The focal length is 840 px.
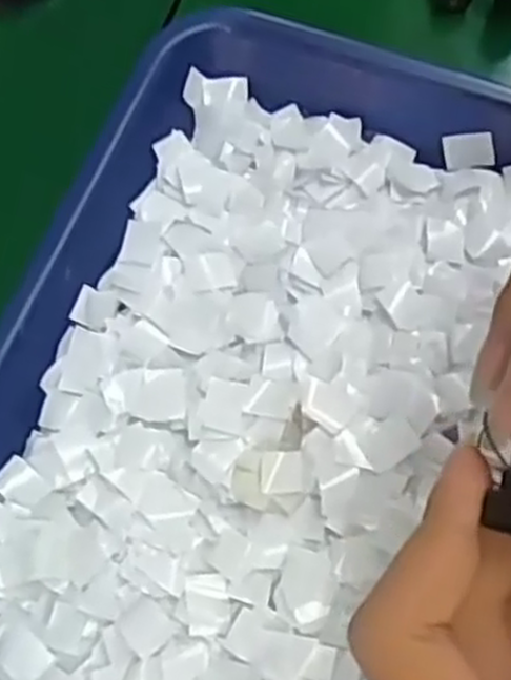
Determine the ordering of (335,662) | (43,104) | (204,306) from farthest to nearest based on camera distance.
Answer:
(43,104)
(204,306)
(335,662)

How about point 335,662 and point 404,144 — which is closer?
point 335,662

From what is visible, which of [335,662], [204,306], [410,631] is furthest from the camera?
[204,306]

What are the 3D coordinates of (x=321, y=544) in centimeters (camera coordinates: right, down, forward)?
(2.3, 7.2, 30.3)

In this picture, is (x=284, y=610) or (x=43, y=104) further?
(x=43, y=104)

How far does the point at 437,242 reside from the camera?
0.340 meters

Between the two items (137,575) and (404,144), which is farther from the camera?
(404,144)

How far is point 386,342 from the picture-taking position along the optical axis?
32.3 centimetres

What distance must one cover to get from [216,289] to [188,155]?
0.211 ft

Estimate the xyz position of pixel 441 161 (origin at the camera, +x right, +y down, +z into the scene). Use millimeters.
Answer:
(81, -78, 362)

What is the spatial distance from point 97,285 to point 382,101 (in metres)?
0.145

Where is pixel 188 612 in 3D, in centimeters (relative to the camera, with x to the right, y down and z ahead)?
(-2.3, 9.4, 29.8)

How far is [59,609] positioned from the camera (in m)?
0.300

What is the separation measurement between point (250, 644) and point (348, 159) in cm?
19.8

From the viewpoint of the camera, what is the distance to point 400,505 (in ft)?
1.008

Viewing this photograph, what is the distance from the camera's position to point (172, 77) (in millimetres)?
361

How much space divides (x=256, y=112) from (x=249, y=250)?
0.071 meters

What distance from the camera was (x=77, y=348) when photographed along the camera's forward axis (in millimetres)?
330

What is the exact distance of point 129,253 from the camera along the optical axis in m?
0.344

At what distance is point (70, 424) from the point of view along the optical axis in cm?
32.6

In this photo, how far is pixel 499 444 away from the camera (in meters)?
0.178

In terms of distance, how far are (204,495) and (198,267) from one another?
0.092 m

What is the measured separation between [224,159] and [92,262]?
0.076m
